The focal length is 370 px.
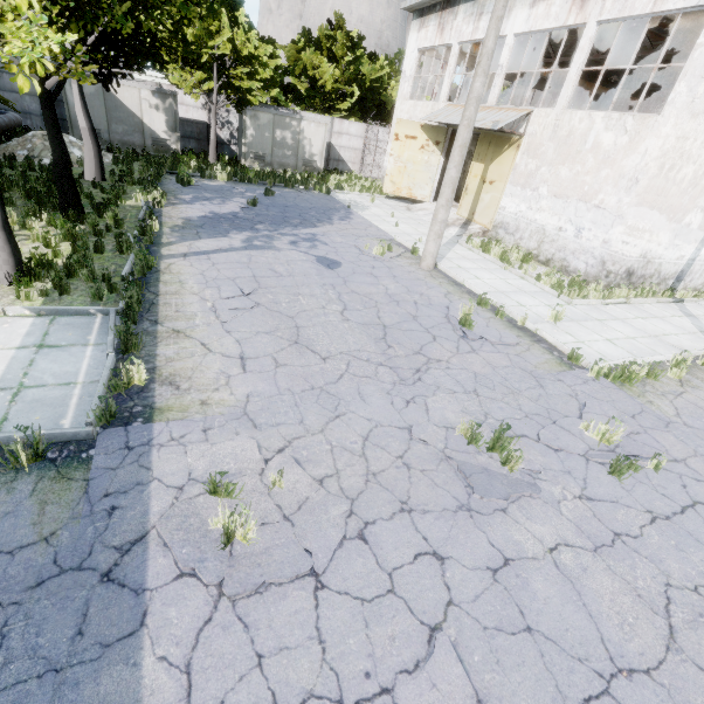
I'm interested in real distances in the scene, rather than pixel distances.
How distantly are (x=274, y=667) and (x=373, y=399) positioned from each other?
3596 millimetres

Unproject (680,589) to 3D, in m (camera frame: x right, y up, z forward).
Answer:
(3.52, -2.55, 4.07)

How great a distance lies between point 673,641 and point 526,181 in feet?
53.9

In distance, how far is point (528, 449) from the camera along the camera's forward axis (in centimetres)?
556

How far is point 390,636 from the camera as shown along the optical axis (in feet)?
10.6

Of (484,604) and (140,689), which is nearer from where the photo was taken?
(140,689)

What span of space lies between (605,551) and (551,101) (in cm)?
3449

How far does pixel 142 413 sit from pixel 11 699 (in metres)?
2.83

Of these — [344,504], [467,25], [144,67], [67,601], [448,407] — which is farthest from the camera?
[467,25]

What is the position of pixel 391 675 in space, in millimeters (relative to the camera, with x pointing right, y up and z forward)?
(309, -2562, 2995)

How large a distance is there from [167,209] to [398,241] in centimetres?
843

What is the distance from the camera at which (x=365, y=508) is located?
4241 mm

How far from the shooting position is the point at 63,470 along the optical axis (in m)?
3.98

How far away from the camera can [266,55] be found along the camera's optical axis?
21515 millimetres

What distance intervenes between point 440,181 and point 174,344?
27527mm

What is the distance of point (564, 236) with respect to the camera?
14.5m

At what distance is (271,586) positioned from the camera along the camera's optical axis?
3387mm

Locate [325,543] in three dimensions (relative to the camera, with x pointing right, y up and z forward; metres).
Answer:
(-0.27, -1.91, 3.77)

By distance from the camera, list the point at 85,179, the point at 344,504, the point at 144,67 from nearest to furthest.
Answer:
the point at 344,504
the point at 144,67
the point at 85,179

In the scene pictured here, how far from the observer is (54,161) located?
385 inches

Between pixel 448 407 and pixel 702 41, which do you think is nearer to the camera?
pixel 448 407

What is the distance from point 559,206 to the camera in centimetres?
1462

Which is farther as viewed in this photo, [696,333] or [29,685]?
[696,333]
